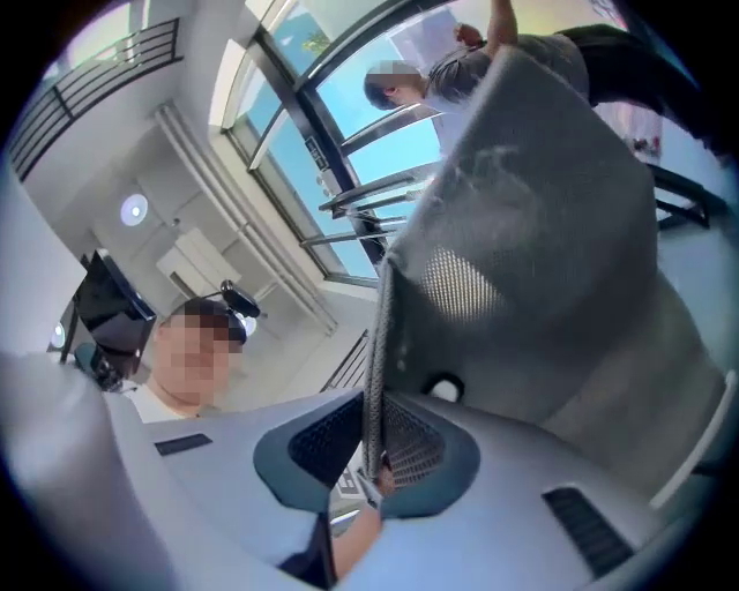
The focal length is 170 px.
I'd like the distance from the camera to the point at x=432, y=137. I need it in cm. Roughly is fine.
91 centimetres

